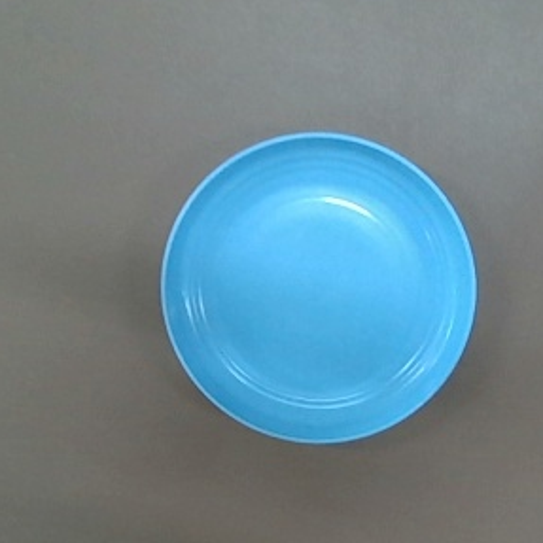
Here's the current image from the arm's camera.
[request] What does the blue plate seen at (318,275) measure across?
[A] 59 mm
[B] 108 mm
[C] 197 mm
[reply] [C]
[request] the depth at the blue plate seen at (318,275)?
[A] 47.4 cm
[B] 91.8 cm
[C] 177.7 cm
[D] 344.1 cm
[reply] [A]
